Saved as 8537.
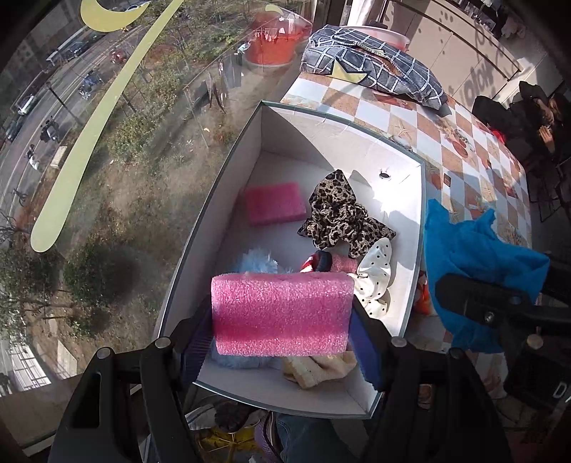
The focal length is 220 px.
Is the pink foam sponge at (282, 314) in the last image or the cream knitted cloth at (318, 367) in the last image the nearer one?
the pink foam sponge
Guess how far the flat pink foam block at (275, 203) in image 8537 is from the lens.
26.3 centimeters
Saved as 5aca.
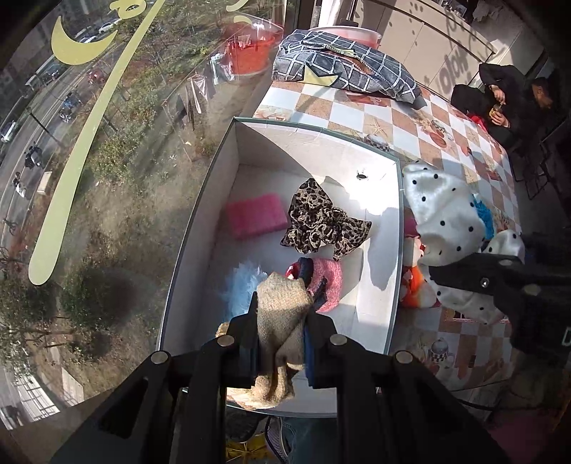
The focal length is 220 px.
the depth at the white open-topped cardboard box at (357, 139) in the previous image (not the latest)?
22.7 centimeters
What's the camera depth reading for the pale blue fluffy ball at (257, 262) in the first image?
22.3 centimeters
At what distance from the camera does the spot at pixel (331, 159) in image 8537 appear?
27.8 centimeters
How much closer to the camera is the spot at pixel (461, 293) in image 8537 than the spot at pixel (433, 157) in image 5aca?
27.6 centimeters
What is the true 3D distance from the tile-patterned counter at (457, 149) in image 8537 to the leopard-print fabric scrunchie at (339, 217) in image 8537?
39.0 centimeters
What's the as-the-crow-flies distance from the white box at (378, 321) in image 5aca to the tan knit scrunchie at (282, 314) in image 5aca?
16.0 centimeters
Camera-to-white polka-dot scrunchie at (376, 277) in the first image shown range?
20.1 centimeters
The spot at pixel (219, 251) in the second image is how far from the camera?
27.7 centimeters
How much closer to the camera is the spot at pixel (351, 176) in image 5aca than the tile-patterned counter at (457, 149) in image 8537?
5.2 centimeters
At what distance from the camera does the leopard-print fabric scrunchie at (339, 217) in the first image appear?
24.6 centimeters
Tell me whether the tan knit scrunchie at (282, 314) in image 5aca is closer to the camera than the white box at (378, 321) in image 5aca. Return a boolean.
true
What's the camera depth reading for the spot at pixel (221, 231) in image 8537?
24.7 centimeters
